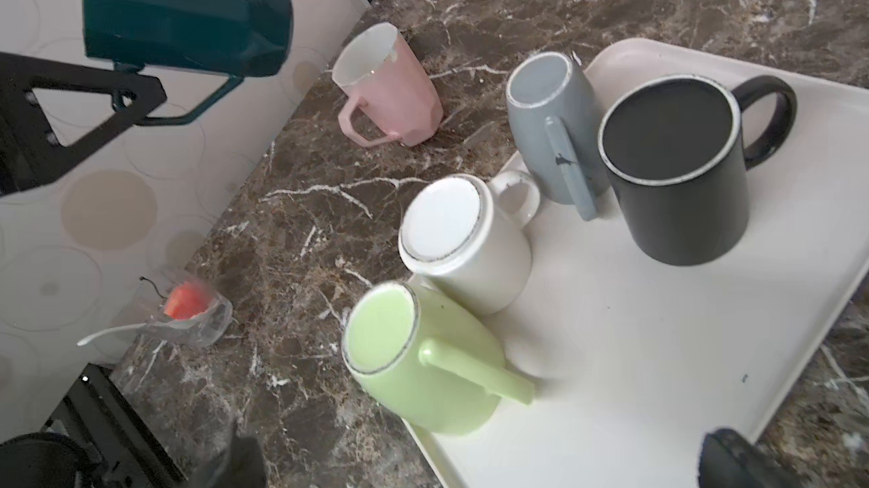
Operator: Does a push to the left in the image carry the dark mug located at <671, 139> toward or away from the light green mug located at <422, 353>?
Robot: Toward
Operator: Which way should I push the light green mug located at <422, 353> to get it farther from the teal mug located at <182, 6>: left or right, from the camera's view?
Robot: Right
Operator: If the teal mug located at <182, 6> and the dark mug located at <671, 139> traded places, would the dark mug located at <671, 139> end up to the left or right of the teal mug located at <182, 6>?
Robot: Left
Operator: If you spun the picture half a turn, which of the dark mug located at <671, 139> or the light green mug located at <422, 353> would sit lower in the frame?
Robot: The dark mug
